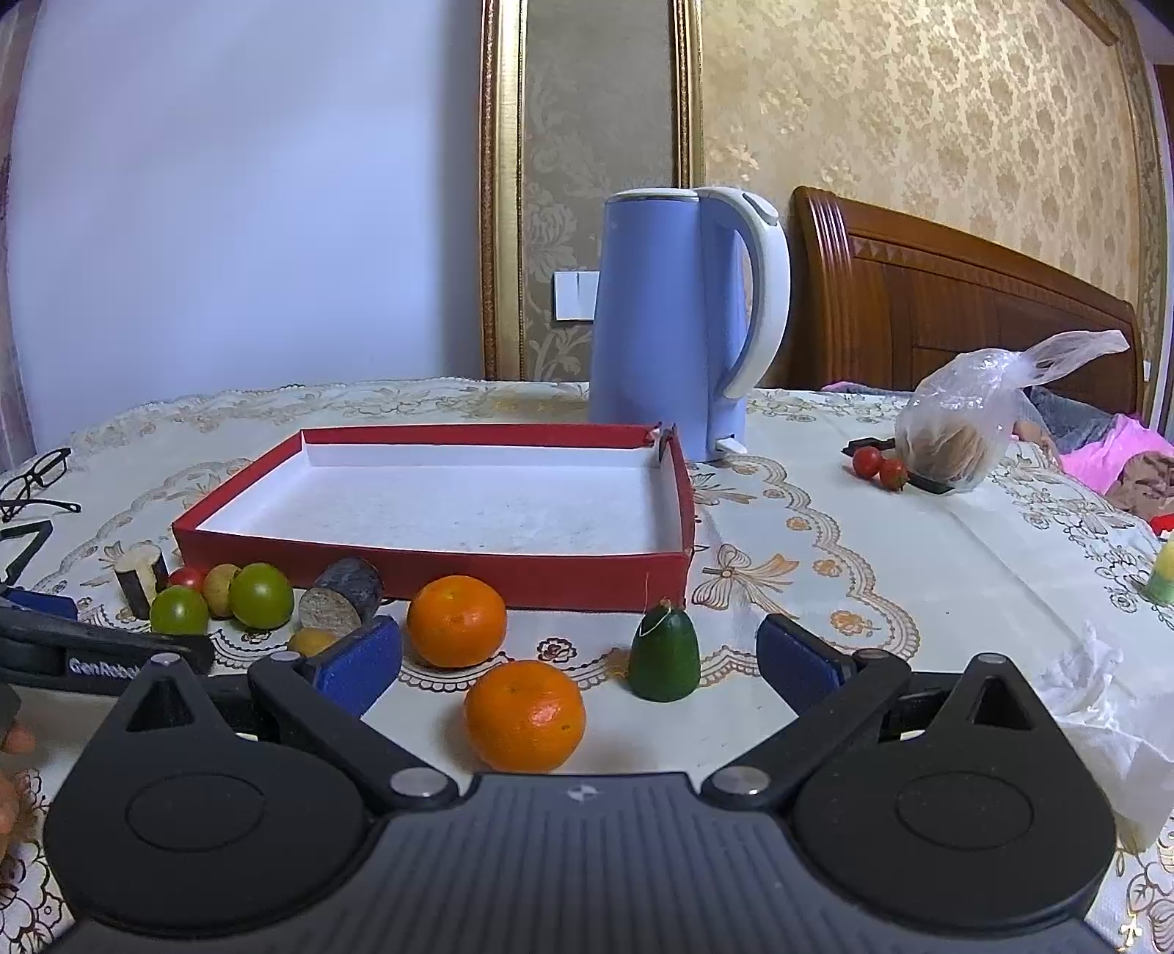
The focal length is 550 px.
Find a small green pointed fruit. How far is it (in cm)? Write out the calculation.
Pixel: (665, 655)
Endpoints: (631, 646), (700, 657)
Size in pixels = sqrt((700 - 631)^2 + (657 - 646)^2) = 70 px
Actual size ≈ 2.9 cm
Distance = focal length * actual size / size in pixels = 550 * 2.9 / 70 = 22.8 cm
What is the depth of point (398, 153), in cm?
87.1
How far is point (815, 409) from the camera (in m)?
0.632
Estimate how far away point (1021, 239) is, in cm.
110.5
